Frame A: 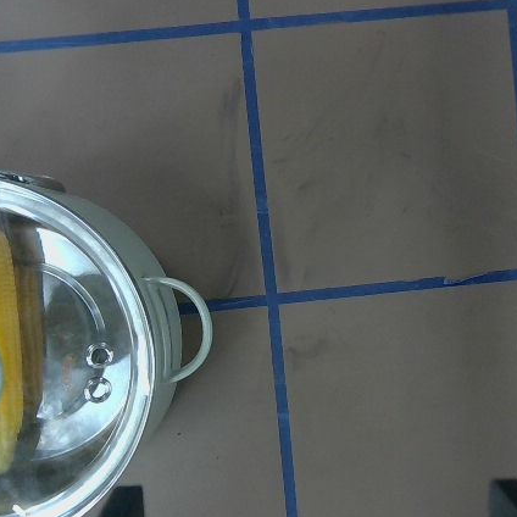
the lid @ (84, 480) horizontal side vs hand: Left
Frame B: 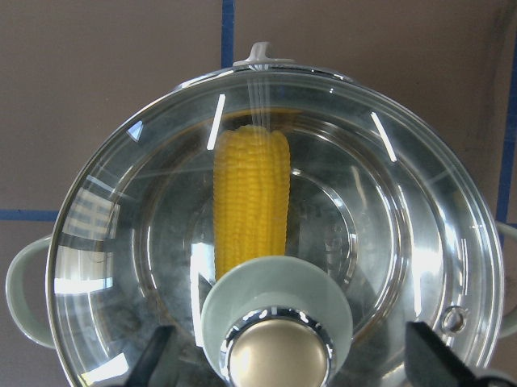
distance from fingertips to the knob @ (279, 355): 0.8 inches
